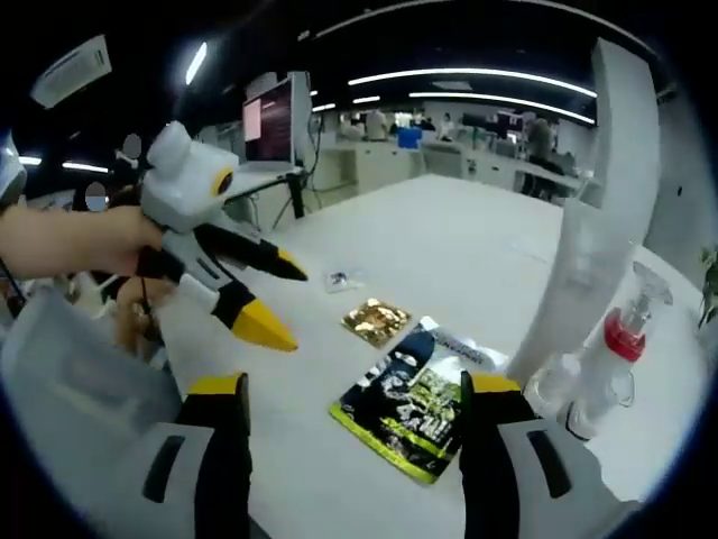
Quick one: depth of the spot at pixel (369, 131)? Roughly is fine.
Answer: 3.9 m or so.
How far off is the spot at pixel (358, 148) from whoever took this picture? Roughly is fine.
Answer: The spot at pixel (358, 148) sits about 2.7 m away.
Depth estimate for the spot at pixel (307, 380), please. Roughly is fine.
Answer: Approximately 0.2 m.
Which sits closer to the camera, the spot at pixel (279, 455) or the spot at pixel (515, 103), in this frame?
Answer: Going with the spot at pixel (279, 455).
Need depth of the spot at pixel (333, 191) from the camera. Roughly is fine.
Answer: Looks like 3.3 m.
